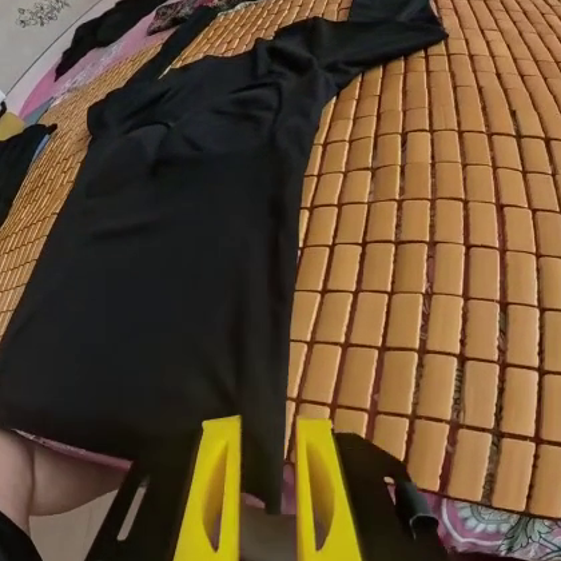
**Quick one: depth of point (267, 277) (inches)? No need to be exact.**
11 inches.

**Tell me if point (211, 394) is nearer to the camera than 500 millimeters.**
Yes.

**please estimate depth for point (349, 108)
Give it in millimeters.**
376 millimeters.

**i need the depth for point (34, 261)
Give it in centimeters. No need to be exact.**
50 centimeters.

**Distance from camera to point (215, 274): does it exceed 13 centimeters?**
Yes.

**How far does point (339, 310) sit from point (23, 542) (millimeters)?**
470 millimeters.

